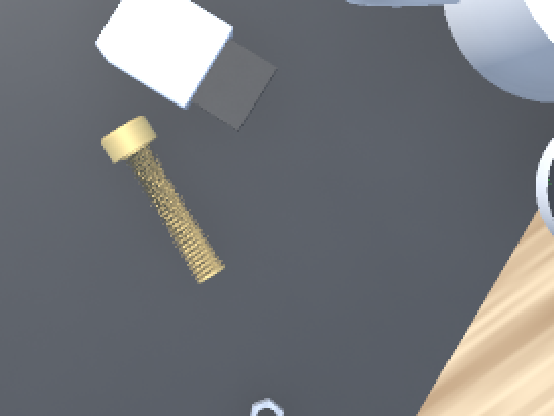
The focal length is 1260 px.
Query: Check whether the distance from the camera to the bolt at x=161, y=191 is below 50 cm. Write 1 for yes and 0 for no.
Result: 1
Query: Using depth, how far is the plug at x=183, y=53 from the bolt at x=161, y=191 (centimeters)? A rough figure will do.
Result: 4 cm.
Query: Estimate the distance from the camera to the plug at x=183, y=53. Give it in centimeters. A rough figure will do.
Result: 37 cm.
